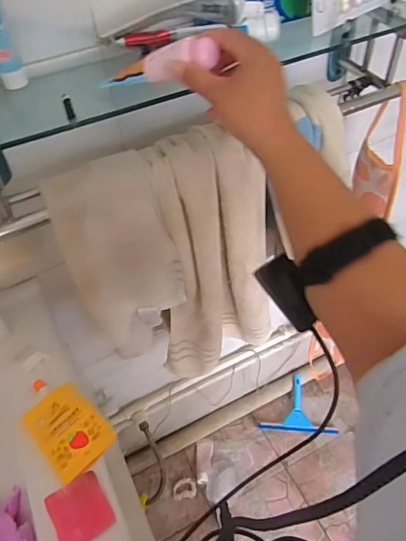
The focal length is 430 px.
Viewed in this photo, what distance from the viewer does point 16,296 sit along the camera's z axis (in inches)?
25.75

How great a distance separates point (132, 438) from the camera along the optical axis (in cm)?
118.8

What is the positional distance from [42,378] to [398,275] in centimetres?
47.5

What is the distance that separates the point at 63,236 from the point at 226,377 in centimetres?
80.8

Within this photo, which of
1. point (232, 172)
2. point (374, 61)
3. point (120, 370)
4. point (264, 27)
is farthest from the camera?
point (120, 370)

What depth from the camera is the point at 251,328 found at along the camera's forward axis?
0.802 meters

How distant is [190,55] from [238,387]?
110.1 cm

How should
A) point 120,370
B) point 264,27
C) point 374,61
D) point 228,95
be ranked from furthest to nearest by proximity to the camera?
point 120,370
point 374,61
point 264,27
point 228,95

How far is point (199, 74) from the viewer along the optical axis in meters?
0.372

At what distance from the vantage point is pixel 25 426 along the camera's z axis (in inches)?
20.38

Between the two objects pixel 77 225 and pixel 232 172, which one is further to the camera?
pixel 232 172

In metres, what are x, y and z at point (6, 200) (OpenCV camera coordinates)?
(-0.222, -0.079, 0.484)

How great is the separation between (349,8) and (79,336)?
2.309ft

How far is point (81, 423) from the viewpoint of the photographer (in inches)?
20.38

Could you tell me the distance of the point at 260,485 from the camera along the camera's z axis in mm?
1236

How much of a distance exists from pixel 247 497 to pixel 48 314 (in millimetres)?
888

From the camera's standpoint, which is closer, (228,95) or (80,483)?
(228,95)

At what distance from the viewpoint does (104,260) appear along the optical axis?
0.524 meters

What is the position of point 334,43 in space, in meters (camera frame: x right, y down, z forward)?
(0.154, -0.266, 0.504)

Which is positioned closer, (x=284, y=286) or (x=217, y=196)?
(x=284, y=286)

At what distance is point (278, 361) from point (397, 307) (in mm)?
1067

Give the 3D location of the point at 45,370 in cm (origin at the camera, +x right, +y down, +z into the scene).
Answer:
(-21.6, 13.6, 58.7)

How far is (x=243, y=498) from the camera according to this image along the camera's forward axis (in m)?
1.205
